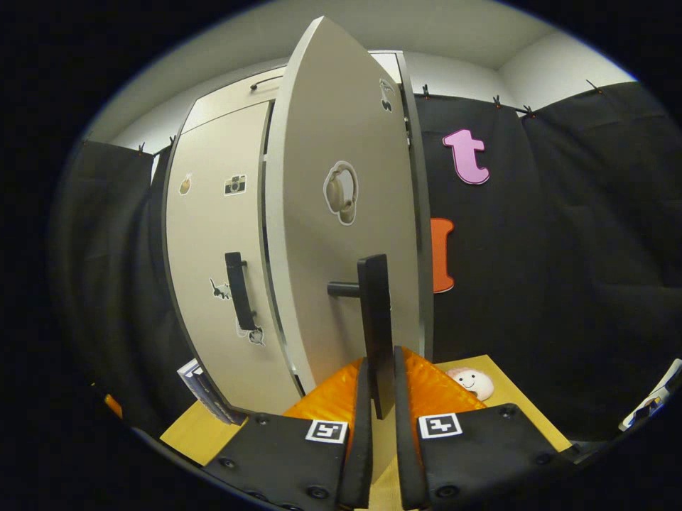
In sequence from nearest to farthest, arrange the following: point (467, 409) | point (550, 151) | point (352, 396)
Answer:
point (467, 409) → point (352, 396) → point (550, 151)

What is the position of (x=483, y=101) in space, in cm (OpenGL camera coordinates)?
(52.7, 72.4, -57.8)

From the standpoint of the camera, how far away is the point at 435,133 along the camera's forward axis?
64.1 centimetres

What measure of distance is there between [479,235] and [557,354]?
0.717 meters

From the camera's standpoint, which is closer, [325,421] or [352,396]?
[325,421]

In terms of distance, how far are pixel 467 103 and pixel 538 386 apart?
1470 mm

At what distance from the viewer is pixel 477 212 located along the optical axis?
64.6 cm

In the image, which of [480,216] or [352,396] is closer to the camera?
[352,396]

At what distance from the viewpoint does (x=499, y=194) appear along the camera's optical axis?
0.623 metres

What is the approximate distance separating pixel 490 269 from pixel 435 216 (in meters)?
0.289

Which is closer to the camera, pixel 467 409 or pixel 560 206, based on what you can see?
pixel 467 409

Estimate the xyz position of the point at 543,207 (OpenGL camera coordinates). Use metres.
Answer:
(0.744, 0.218, -0.582)

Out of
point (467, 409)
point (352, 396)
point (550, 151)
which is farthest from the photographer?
point (550, 151)

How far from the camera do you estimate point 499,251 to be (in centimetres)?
64.4

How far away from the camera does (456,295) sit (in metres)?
0.688

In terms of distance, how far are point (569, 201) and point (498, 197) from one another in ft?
1.118

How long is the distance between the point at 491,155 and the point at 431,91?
393mm

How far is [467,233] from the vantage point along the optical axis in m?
0.660

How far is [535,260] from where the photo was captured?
61.3cm

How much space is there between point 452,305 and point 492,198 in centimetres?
45.2

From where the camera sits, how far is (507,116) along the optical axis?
565 mm

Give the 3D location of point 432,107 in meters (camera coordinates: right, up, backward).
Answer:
(0.308, 0.636, -0.628)

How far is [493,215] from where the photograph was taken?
63.6 cm
